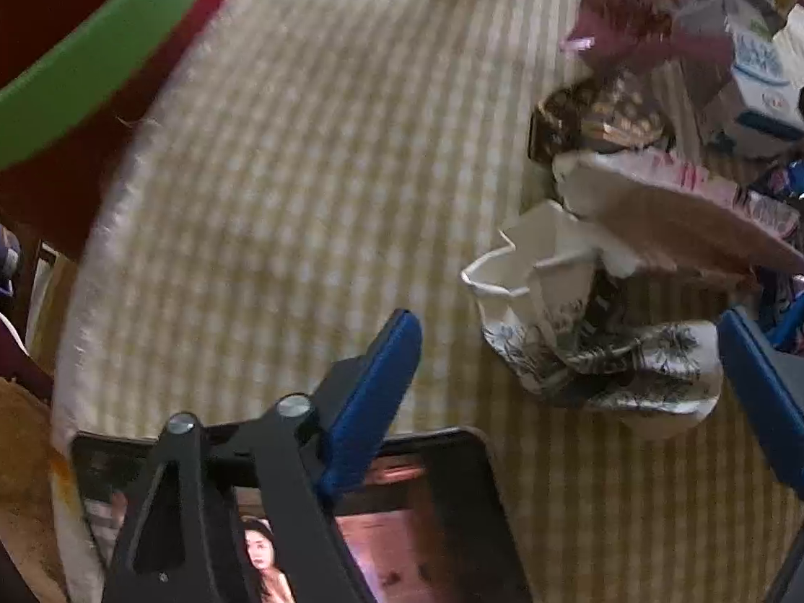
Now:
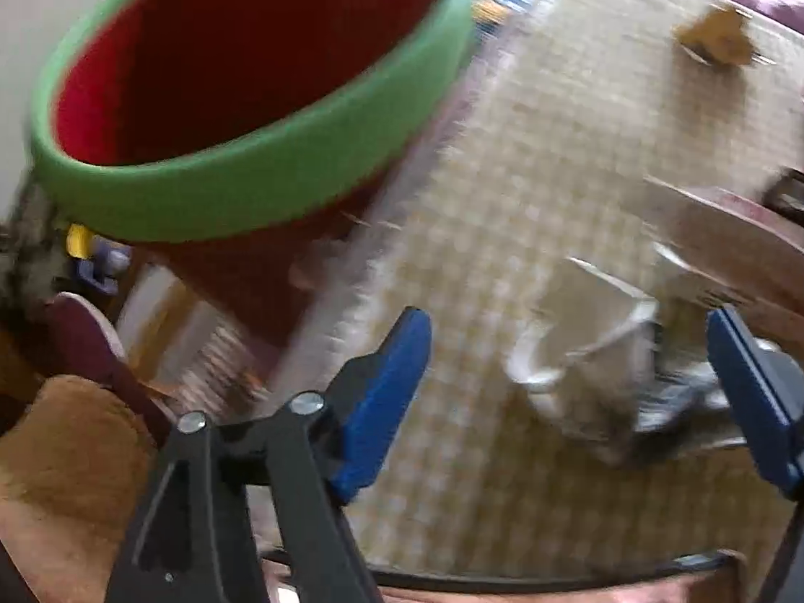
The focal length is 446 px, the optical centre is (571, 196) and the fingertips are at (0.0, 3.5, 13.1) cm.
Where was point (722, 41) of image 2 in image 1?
out of view
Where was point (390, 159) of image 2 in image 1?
[150, 67]
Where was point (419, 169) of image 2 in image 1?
[179, 69]
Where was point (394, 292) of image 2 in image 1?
[154, 181]
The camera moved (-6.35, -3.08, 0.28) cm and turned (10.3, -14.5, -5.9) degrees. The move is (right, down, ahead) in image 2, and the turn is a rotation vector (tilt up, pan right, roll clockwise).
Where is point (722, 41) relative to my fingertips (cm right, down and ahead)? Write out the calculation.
Match in image 1: out of view, so can't triangulate
Estimated depth ≈ 26.0 cm
Right of the camera ≈ 9.6 cm
Down from the camera ≈ -9.8 cm
From the fingertips = (right, down, depth) - fingertips = (9.6, -9.8, 26.0) - (0.0, 3.5, 13.1) = (9.6, -13.3, 12.9) cm
Would closing now pinch that exact spot? no
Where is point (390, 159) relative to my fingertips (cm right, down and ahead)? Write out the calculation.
Match in image 1: (150, 67)
Lens distortion: too large to triangulate
Estimated depth ≈ 15.7 cm
Right of the camera ≈ -6.8 cm
Down from the camera ≈ -1.4 cm
From the fingertips = (right, down, depth) - fingertips = (-6.8, -1.4, 15.7) - (0.0, 3.5, 13.1) = (-6.8, -4.9, 2.6) cm
Would closing now pinch that exact spot? no
